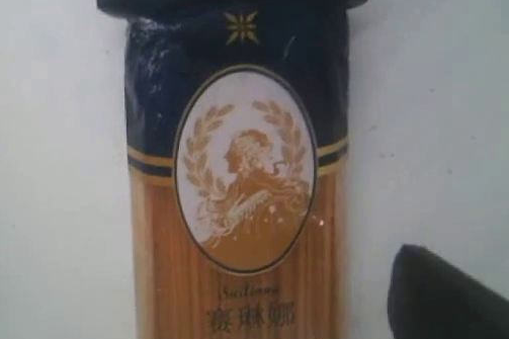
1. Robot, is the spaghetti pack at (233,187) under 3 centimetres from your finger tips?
No
